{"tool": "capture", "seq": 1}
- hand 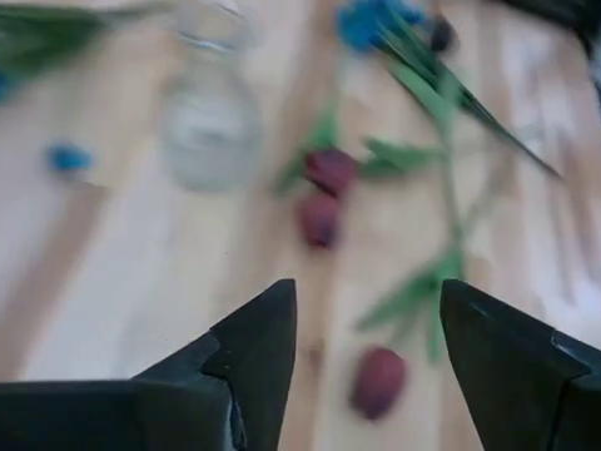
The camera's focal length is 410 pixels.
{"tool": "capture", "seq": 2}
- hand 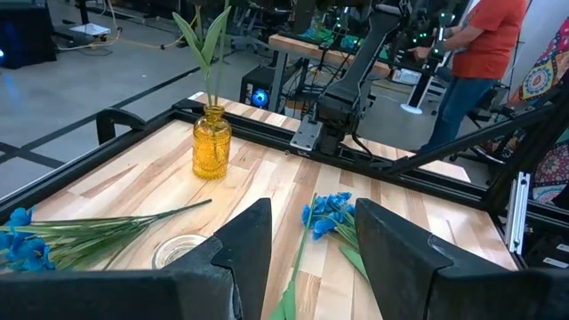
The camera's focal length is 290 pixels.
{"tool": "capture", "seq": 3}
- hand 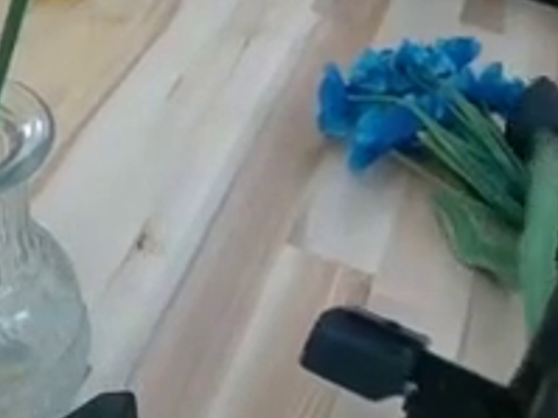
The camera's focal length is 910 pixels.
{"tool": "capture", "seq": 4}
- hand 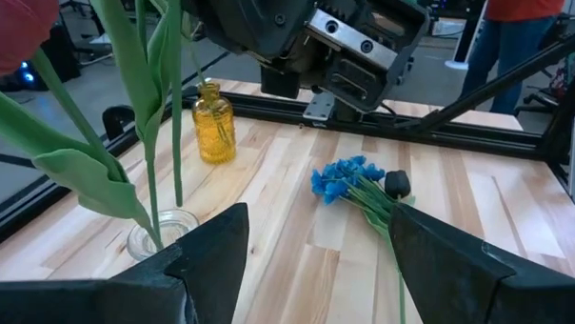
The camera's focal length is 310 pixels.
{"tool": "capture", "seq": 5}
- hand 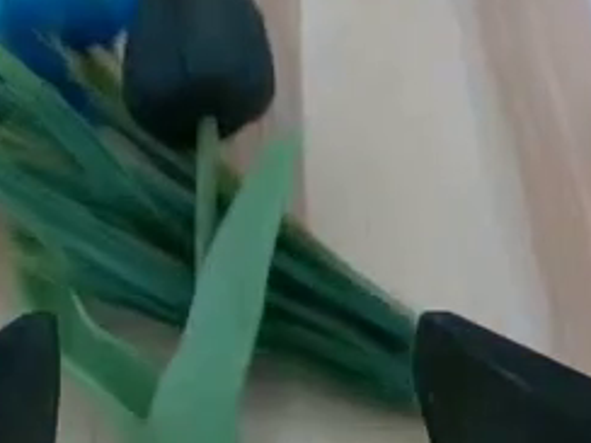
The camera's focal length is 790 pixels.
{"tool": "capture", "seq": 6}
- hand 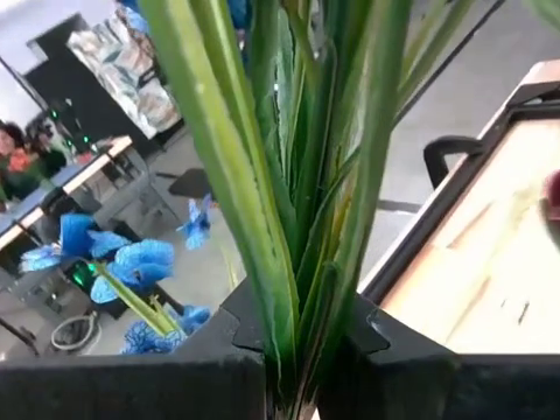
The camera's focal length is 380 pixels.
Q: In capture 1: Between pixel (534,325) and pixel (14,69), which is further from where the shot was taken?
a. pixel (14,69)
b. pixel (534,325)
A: a.
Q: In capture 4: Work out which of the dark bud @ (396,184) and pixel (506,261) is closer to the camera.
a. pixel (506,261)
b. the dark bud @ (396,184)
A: a.
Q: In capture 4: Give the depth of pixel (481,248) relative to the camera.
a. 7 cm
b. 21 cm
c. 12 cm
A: a.
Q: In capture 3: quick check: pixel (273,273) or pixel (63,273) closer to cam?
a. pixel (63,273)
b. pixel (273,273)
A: a.
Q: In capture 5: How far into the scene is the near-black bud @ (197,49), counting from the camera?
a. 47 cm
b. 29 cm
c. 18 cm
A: c.
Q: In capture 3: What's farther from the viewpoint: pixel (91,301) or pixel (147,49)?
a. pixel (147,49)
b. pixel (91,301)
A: a.
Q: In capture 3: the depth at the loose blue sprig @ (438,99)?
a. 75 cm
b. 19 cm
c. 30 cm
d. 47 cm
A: d.
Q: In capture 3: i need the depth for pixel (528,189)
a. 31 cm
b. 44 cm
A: b.
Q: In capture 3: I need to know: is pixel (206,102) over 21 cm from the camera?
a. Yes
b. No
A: a.
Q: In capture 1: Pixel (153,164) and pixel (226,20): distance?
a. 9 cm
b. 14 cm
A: b.
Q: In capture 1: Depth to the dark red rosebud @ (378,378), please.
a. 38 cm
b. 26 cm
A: b.
